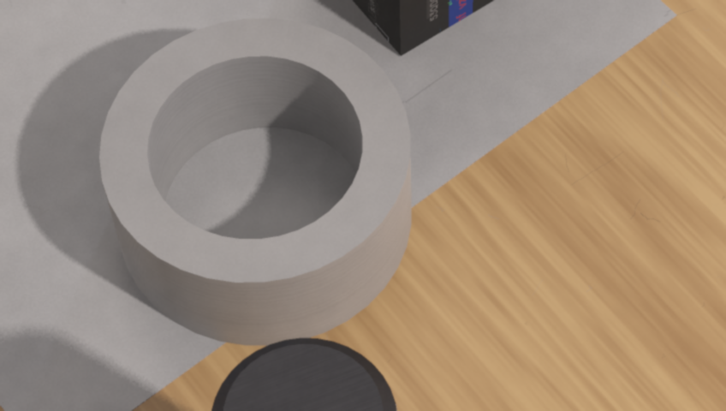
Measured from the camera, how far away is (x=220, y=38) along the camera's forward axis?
73.1 cm

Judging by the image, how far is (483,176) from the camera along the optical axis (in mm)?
755

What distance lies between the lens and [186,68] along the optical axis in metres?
0.724

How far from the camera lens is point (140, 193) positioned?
69.9 centimetres

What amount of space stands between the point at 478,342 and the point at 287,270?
0.268 feet

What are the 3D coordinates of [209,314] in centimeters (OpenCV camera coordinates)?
(-5.4, 3.8, 70.6)

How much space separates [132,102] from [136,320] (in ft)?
0.260

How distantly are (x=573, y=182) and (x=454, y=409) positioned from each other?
0.339 feet

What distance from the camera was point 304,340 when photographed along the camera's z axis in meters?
0.575

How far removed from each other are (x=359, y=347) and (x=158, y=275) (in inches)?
3.05

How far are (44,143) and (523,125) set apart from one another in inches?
7.20

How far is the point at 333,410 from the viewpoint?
22.10 inches

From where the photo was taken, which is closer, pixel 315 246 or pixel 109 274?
pixel 315 246

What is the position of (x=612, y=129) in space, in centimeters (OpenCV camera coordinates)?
(9.5, -2.9, 76.3)

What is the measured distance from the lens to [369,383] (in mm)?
565

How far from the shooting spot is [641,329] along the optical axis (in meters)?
0.720

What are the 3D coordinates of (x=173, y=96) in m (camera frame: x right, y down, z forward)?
(-0.068, -0.039, 0.722)

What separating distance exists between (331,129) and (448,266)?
68 millimetres

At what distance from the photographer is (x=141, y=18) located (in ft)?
2.609
